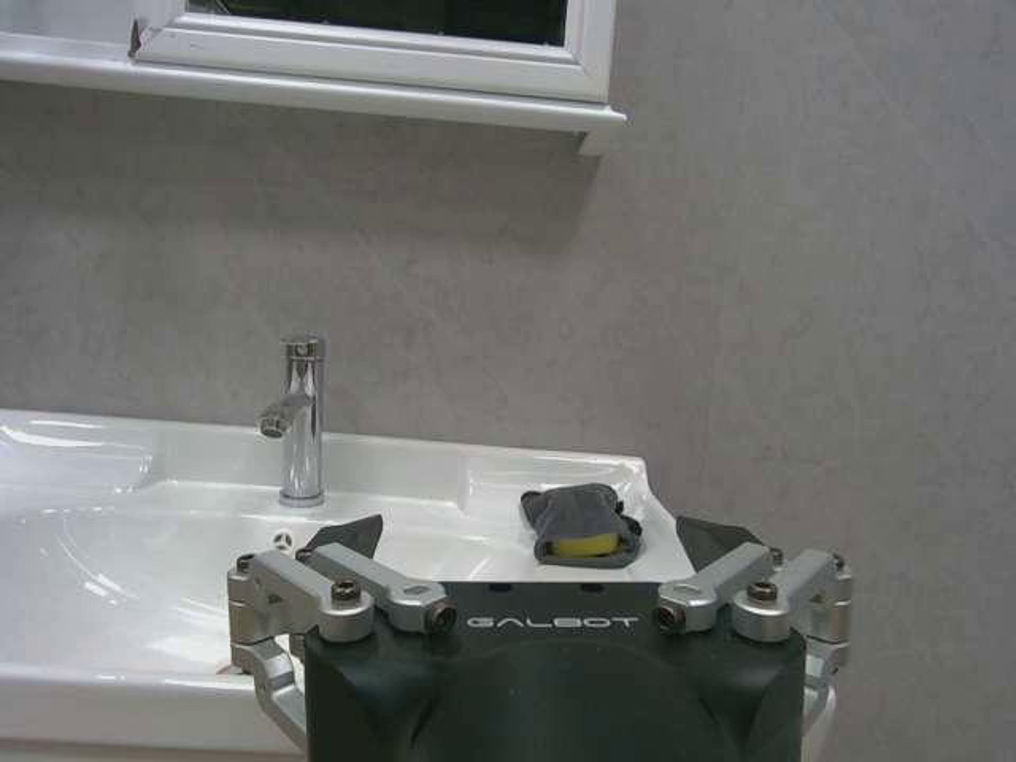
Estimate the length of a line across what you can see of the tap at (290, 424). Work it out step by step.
Real span: about 19.1 cm
Endpoints: (290, 505), (291, 337)
Apparent span = sqrt((291 - 290)^2 + (505 - 337)^2) = 168 px
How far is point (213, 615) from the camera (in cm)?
62.2
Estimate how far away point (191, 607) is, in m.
0.622
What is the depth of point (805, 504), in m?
0.798
